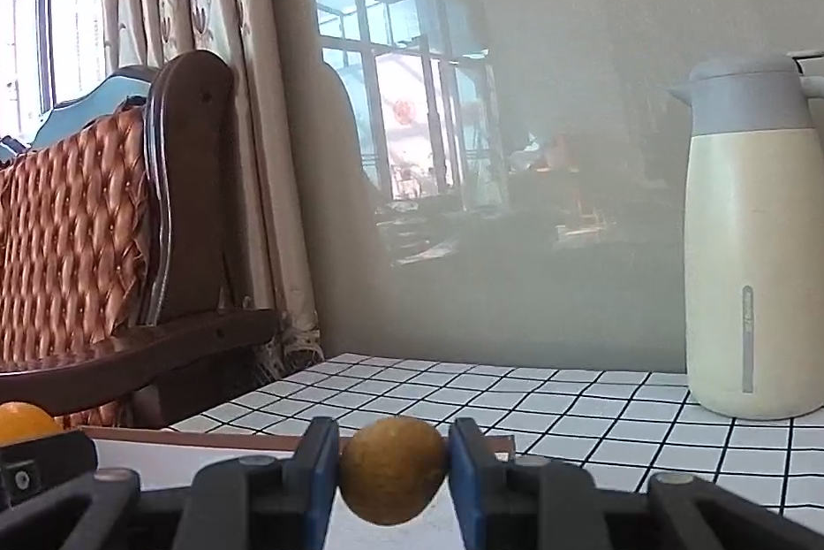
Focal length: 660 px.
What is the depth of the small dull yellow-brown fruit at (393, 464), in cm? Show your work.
Real size ≈ 2.1 cm
Endpoints: (393, 416), (393, 525)
Size in pixels = 525 - 416 = 109 px
Distance = focal length × real size / size in pixels = 660 × 2.1 / 109 = 12.7 cm
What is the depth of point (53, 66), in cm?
143.7
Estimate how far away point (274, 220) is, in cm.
81.4
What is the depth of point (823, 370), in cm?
41.6
